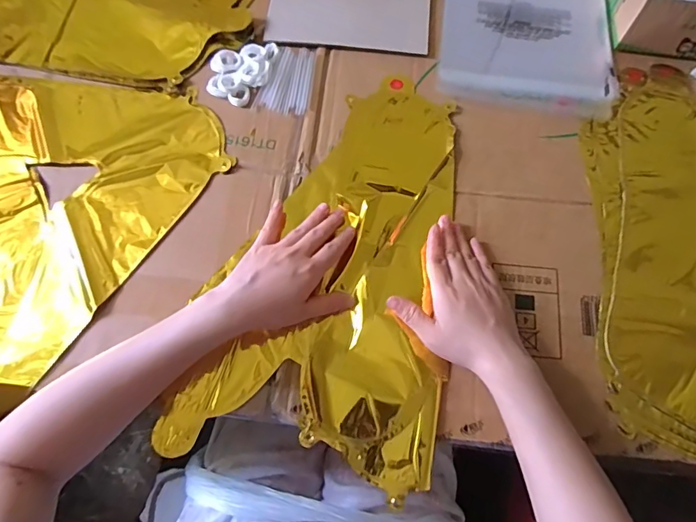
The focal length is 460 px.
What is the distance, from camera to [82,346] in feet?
1.422

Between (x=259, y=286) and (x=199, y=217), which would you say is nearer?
(x=259, y=286)

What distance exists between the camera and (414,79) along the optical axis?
543 mm

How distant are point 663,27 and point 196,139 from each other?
1.784 ft

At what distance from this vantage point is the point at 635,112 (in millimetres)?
528

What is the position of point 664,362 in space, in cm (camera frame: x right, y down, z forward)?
(29.5, 9.5, 42.6)

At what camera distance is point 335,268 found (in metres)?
0.453

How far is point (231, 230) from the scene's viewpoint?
1.543 feet

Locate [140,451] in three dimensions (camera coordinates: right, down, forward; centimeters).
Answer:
(-39.9, 36.8, 88.0)

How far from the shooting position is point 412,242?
18.21 inches

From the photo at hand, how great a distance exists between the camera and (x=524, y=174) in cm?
49.5

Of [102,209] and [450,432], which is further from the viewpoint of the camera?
[102,209]

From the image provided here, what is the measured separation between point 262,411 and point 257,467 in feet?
0.624

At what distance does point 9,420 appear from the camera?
13.79 inches

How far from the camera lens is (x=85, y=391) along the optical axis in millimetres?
353

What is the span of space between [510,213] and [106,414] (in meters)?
0.419

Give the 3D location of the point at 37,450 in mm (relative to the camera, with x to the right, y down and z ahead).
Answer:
(-231, 141, 341)

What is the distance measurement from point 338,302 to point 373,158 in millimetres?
168

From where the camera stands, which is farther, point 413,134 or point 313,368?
point 413,134

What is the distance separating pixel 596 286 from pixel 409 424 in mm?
232

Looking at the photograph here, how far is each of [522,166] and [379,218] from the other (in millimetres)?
172

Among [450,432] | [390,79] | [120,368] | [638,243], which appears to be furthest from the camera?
[390,79]

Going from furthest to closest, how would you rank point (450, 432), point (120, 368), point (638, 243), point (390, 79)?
point (390, 79) > point (638, 243) > point (450, 432) > point (120, 368)
